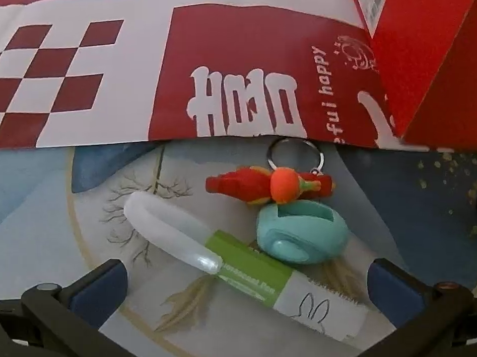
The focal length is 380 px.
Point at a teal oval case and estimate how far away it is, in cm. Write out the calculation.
Location: (301, 231)
Opposite edges: (256, 232), (348, 232)
Apparent size = 348 - 256 = 92 px
Real size ≈ 3.8 cm
Depth = focal length · real size / apparent size = 380 · 3.8 / 92 = 15.7 cm
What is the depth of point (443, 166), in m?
0.202
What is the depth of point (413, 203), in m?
0.186
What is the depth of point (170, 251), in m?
0.147
